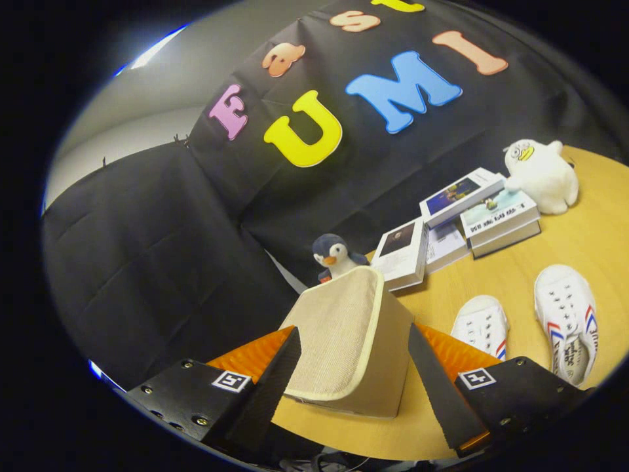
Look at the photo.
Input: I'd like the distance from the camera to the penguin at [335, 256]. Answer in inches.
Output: 23.5 inches
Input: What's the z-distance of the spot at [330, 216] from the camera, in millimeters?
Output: 975 millimeters
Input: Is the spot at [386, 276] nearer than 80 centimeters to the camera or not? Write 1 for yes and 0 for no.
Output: 1
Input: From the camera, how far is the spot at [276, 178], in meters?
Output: 0.991 meters
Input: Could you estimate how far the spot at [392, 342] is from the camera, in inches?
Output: 10.9 inches
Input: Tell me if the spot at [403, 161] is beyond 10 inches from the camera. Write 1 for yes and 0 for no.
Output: 1
